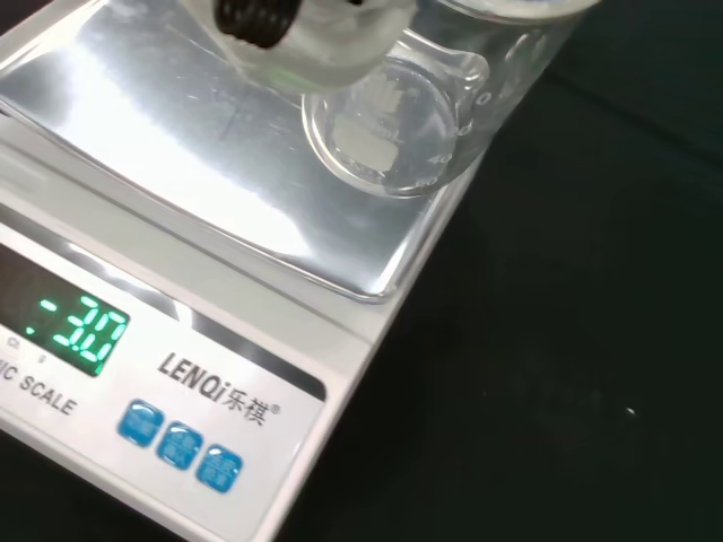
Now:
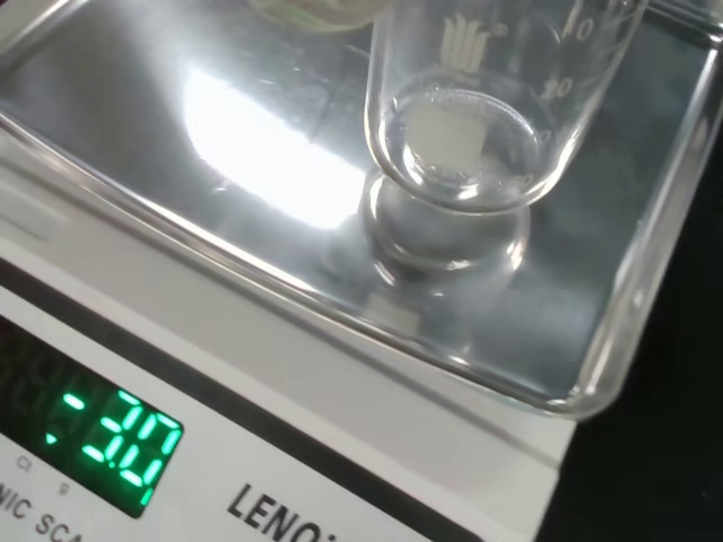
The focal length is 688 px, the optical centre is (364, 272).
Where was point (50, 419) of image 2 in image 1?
[30, 317]
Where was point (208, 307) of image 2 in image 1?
[148, 242]
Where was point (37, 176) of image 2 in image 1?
[26, 151]
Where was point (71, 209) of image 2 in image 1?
[51, 174]
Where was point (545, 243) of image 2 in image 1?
[370, 209]
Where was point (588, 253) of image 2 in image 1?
[396, 216]
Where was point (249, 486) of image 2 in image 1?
[173, 354]
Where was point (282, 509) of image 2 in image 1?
[196, 368]
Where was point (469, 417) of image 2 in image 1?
[319, 313]
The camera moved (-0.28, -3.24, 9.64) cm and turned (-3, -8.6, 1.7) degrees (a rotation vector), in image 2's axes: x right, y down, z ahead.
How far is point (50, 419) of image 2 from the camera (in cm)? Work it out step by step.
Match in image 1: (30, 317)
Lens distortion: small
With the camera's turn undone = (30, 317) rotated by (3, 8.6, -1.7) degrees = (151, 287)
Disparity in y = 287 - 419 = -132 px
Pixels from centre = 287 - 272 = 15 px
Depth = (focal length × move down - pixels from centre × move ahead) / disparity = (688 × (-3.24) - 15 × 9.64) / (-132) = (-2229.12 - 144.6) / (-132) = -2373.72 / (-132) = 18.0 cm
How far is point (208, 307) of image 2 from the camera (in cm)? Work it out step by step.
Match in image 1: (148, 242)
Lens distortion: small
With the camera's turn undone = (148, 242) rotated by (3, 8.6, -1.7) degrees = (255, 212)
Disparity in y = 212 - 307 = -95 px
Pixels from centre = 212 - 272 = -60 px
Depth = (focal length × move down - pixels from centre × move ahead) / disparity = (688 × (-3.24) - (-60) × 9.64) / (-95) = (-2229.12 - (-578.4)) / (-95) = -1650.72 / (-95) = 17.4 cm
